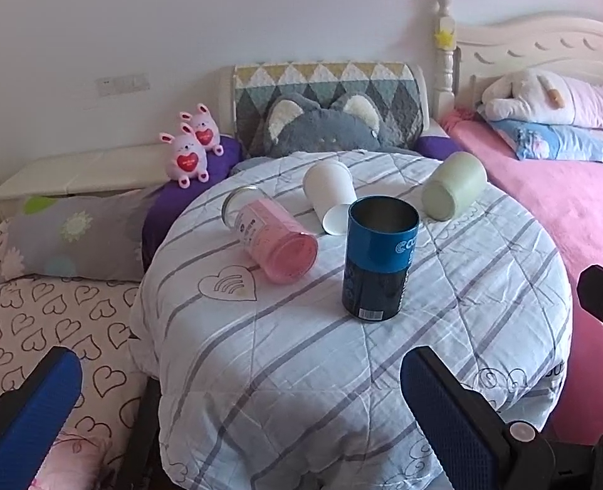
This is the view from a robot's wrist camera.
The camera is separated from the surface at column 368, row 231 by 32.0 cm.
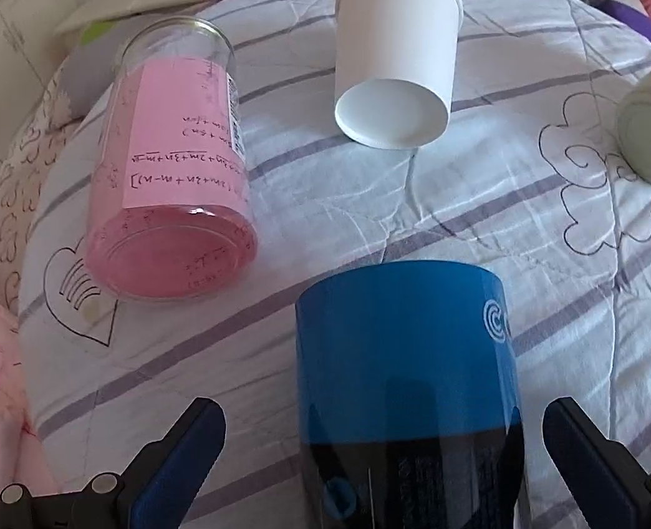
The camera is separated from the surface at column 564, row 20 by 23.5 cm.
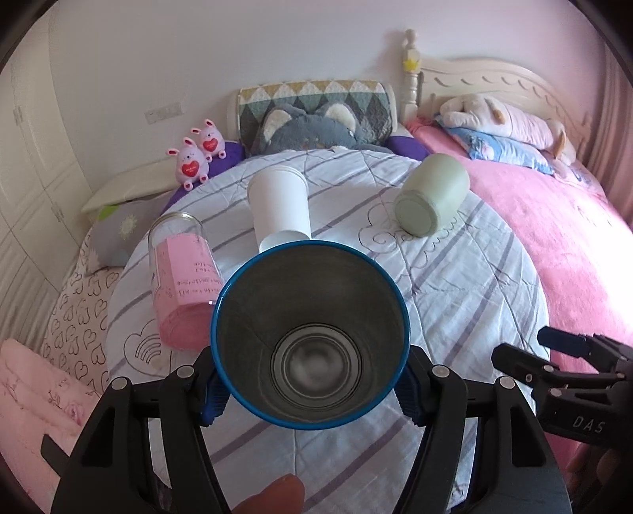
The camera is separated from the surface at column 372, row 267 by 9.2 cm.
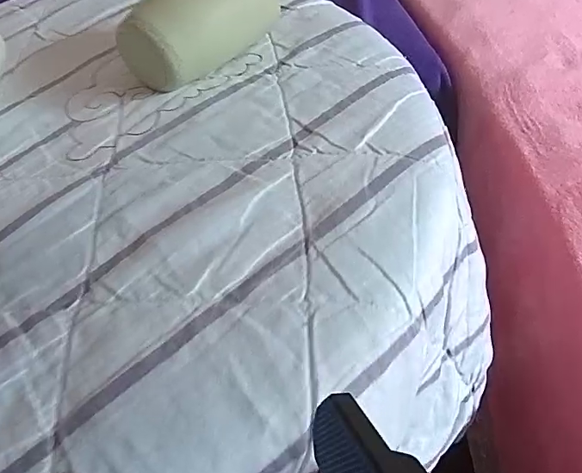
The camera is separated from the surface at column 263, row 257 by 24.8 cm.
